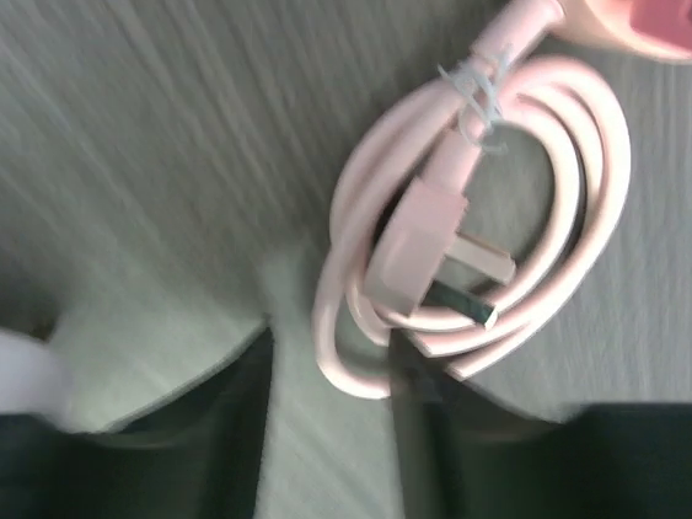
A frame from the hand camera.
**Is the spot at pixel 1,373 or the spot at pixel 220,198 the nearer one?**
spot at pixel 1,373

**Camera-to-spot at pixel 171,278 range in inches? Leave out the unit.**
5.5

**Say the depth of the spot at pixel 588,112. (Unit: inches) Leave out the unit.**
5.5

